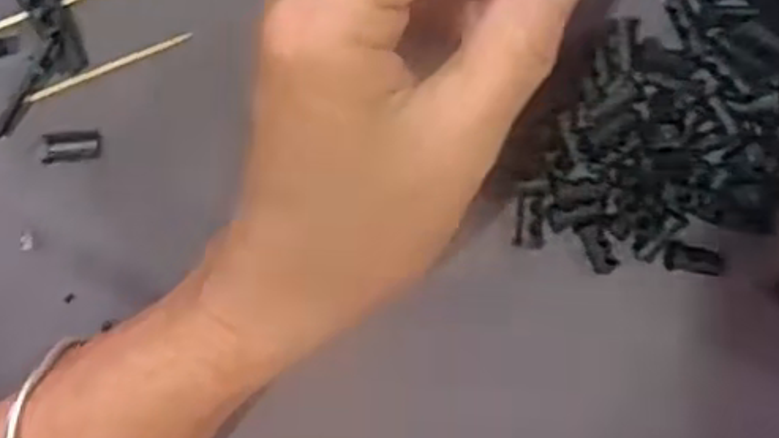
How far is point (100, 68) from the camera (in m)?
0.287
